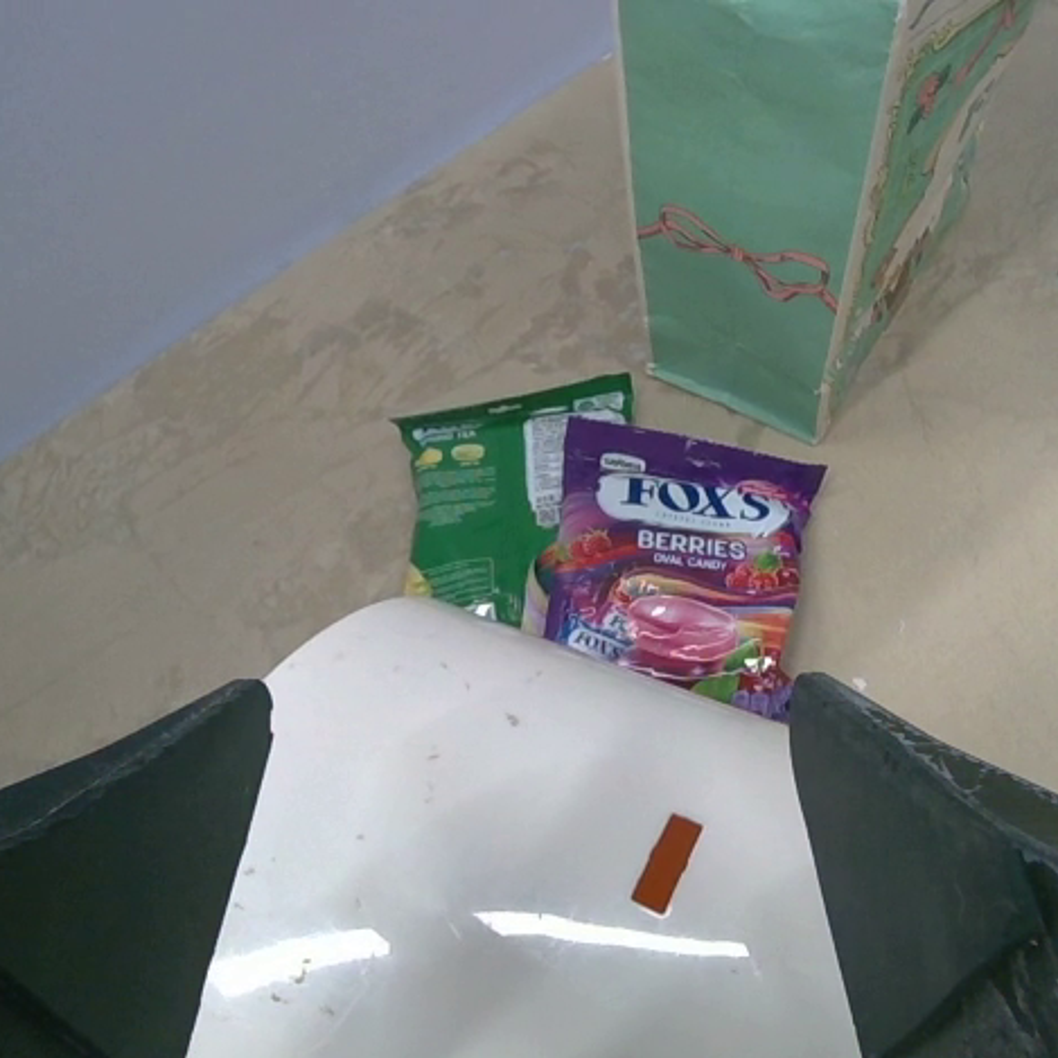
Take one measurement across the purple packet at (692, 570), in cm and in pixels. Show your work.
Physical size ≈ 12.1 cm
Opposite edges: (554, 548), (797, 587)
Size in pixels = √((797 − 554)² + (587 − 548)²) = 246 px
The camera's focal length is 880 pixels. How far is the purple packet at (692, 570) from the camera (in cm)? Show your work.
Depth = focal length × physical size / size in pixels = 880 × 12.1 / 246 = 43.3 cm
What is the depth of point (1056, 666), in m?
0.414
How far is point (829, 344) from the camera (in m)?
0.418
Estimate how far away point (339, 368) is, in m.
0.572
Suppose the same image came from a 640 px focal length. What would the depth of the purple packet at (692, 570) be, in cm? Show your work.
Depth = focal length × physical size / size in pixels = 640 × 12.1 / 246 = 31.5 cm
